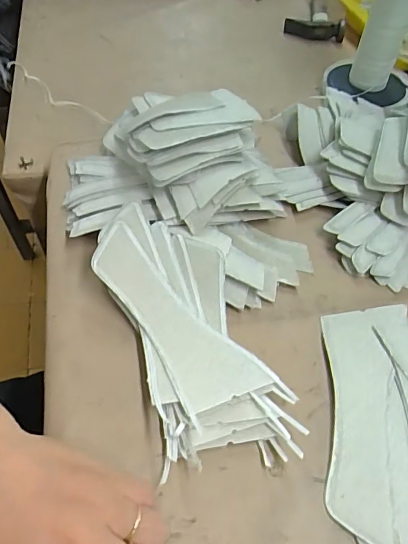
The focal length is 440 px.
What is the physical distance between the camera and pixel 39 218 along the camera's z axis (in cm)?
52.7

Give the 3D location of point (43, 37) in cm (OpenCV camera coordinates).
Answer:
(-23.9, -35.0, 64.4)

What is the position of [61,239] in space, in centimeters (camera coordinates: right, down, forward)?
(-12.4, -2.9, 38.4)

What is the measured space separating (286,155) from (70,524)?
0.382 metres

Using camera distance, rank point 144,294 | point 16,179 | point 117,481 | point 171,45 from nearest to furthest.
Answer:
point 117,481, point 144,294, point 16,179, point 171,45

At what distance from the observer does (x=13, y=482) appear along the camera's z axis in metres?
0.207

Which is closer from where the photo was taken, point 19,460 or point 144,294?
point 19,460

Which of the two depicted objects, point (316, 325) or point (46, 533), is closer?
point (46, 533)

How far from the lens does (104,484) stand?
9.16 inches

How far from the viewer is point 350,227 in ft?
1.255

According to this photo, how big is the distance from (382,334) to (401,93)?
36.8 centimetres

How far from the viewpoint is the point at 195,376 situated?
11.97 inches

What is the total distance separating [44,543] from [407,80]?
0.633m

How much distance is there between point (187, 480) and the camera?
286mm

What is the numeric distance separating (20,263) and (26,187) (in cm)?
88.0

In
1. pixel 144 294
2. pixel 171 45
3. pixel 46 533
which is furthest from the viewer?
pixel 171 45

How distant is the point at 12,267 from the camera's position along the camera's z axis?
1.316m

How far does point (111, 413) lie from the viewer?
306 mm

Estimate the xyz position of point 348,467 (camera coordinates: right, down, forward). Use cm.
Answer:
(9.2, 12.5, 28.7)

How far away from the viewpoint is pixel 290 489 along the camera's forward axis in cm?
28.4

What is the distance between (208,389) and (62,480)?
10.9 centimetres

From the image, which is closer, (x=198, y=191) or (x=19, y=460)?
(x=19, y=460)

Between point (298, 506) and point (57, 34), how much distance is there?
0.680m
